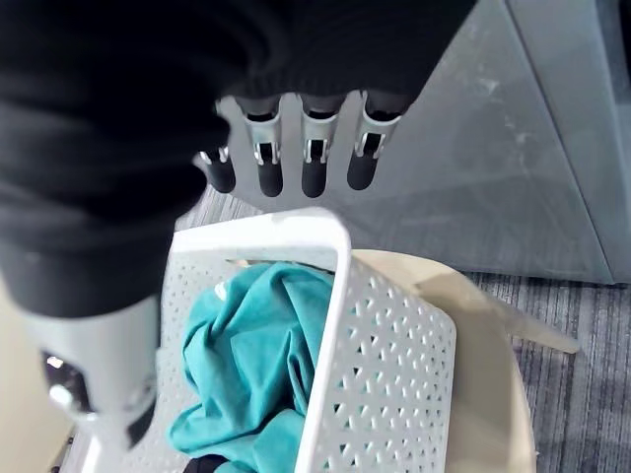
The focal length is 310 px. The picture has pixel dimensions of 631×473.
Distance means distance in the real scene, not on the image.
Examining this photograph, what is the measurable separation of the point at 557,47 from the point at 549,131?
6.3cm

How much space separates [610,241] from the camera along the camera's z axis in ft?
0.978

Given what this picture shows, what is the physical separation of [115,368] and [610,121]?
0.250 meters

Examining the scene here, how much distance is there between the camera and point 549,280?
1.649 ft

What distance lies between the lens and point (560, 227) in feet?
0.975

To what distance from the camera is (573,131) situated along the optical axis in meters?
0.182

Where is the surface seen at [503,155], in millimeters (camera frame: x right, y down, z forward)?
(139, -71, 222)

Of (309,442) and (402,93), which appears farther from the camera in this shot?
(309,442)

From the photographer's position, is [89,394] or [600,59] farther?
[600,59]

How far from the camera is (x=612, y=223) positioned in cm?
26.5

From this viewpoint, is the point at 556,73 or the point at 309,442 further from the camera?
the point at 556,73

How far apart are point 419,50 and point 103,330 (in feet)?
0.279

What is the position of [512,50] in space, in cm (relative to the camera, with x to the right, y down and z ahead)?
(9.6, -9.6, 14.6)

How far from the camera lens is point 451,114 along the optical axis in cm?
19.9

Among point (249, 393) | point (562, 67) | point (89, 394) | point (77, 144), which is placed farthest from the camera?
point (249, 393)

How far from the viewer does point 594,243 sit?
31.3 centimetres

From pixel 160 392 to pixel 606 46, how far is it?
1.255ft

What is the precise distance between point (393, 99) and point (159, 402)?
31.8cm

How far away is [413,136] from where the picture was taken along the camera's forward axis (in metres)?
0.229

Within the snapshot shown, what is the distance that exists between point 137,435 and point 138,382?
1.9 cm

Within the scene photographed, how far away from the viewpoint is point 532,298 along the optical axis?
50.7 cm

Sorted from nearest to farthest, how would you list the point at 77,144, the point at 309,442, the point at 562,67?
the point at 77,144
the point at 309,442
the point at 562,67

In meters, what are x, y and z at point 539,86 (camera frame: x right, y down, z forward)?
(0.120, -0.087, 0.160)
